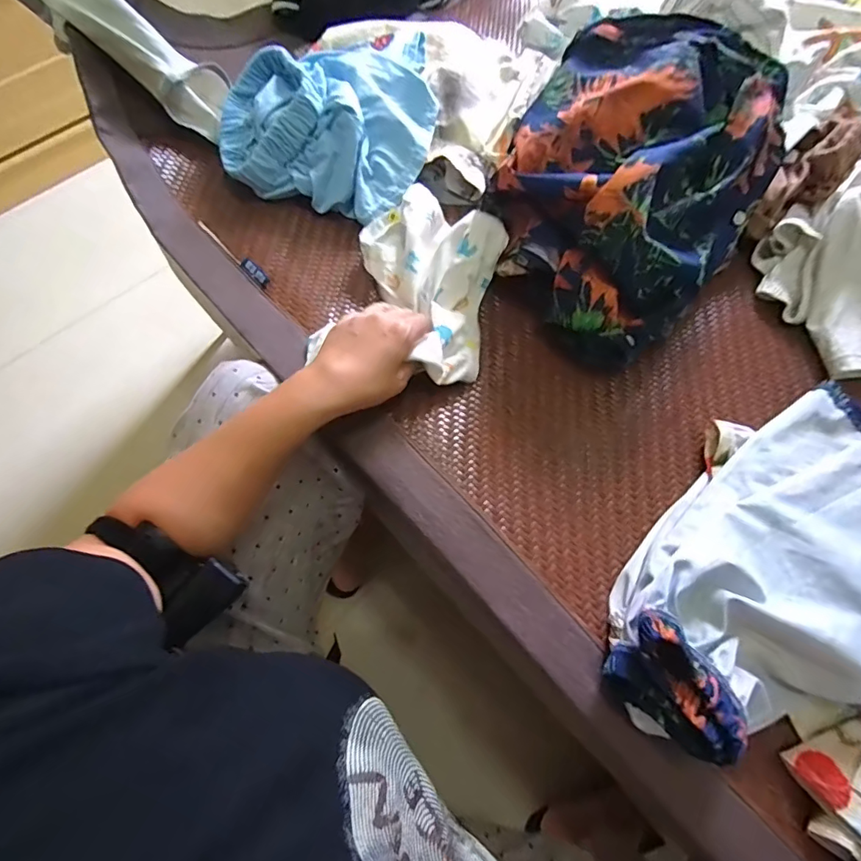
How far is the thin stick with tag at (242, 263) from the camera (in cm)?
51.2
